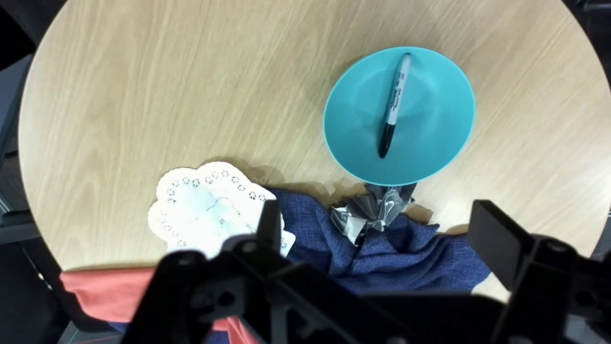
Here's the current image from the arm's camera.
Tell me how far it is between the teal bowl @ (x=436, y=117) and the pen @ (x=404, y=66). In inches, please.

My estimate is 3.4 inches.

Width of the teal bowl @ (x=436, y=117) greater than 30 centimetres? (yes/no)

no

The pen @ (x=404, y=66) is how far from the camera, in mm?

About 407 millimetres from the camera.

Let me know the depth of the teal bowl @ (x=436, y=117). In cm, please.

Its depth is about 45.1 centimetres.

